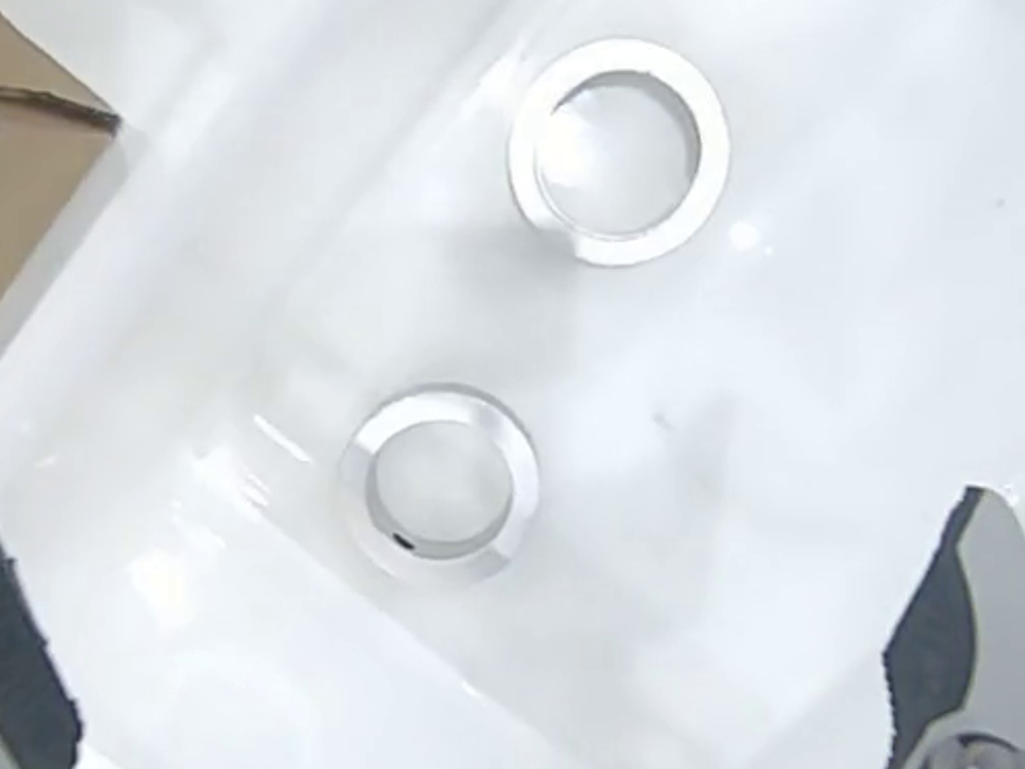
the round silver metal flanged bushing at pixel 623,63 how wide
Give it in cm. Around 5.2 cm
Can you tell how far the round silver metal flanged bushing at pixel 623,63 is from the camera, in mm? Around 229 mm
